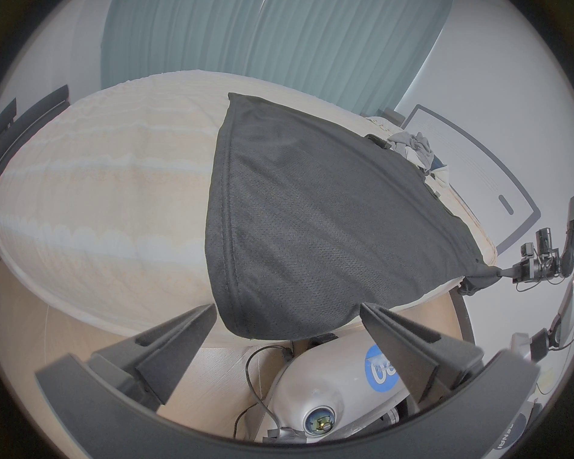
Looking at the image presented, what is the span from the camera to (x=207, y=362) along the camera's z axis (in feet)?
1.059

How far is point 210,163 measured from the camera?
123 mm

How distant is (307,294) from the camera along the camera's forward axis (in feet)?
0.307

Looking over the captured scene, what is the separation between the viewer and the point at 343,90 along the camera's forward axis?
1261 millimetres

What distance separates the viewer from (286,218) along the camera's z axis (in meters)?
0.115

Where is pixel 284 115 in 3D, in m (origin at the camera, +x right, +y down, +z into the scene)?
(-0.004, -0.217, 0.258)

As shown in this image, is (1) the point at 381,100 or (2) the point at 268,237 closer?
(2) the point at 268,237

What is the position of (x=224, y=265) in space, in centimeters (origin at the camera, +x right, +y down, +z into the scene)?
(-3.5, 2.0, 8.4)

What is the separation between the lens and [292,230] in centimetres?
11.2

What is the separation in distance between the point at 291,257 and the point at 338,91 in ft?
6.373

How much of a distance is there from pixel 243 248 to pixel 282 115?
271 mm

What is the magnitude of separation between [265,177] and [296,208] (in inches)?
1.48

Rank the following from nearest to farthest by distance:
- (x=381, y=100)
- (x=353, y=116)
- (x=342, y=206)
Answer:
(x=342, y=206), (x=353, y=116), (x=381, y=100)

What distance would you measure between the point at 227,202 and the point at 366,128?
3.012ft

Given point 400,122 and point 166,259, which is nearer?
point 166,259

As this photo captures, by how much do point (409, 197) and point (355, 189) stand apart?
6.12 inches

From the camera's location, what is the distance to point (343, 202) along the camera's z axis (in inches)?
6.25

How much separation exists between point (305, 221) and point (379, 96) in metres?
2.187

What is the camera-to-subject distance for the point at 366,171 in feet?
0.752

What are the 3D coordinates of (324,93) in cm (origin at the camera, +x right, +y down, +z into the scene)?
(38.5, -139.9, 128.9)

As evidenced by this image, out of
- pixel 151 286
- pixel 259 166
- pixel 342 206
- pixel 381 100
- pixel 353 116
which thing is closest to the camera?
pixel 151 286

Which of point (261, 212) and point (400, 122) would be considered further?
point (400, 122)

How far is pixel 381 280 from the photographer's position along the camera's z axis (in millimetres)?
117
